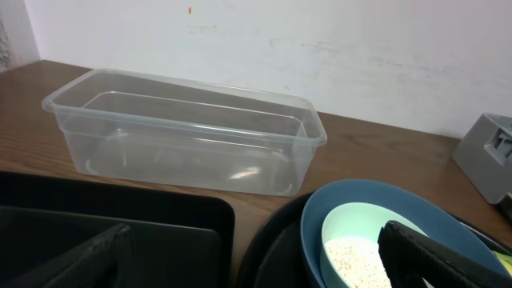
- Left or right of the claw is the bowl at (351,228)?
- From what I can see, right.
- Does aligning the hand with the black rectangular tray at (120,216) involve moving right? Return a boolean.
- False
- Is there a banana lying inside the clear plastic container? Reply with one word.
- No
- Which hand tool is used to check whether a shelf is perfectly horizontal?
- A spirit level
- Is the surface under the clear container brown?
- Yes, the surface beneath it is brown.
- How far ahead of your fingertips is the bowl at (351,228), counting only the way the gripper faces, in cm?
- 14.9 centimetres more.
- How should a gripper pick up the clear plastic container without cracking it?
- Grip it gently by its rim and lift it slowly, keeping it level.
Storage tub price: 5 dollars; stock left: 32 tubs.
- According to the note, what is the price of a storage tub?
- 5 dollars
